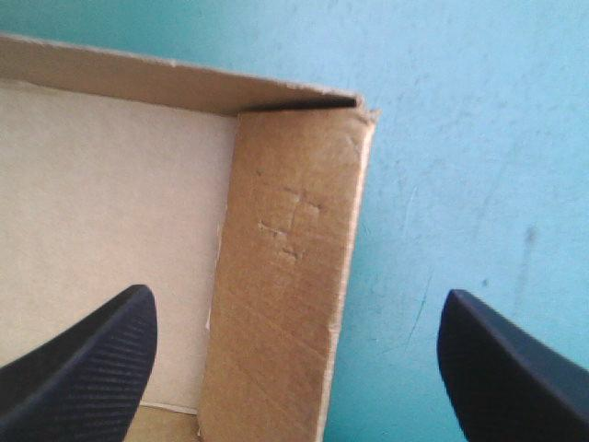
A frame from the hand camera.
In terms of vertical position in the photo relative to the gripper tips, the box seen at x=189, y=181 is further up.
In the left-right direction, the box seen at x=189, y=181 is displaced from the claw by 6.3 cm to the left.
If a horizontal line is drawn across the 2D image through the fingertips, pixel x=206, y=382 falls below it.
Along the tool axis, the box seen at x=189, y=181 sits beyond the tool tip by 15.2 cm.
